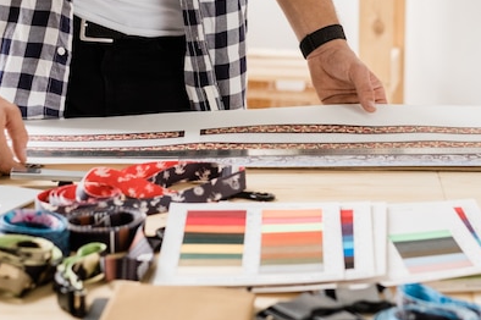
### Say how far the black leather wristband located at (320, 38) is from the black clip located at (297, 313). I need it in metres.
0.951 metres

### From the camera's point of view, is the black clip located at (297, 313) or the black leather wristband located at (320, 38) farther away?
the black leather wristband

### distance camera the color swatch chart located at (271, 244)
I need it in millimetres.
1641 millimetres

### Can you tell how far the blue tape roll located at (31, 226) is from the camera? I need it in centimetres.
164.7 centimetres

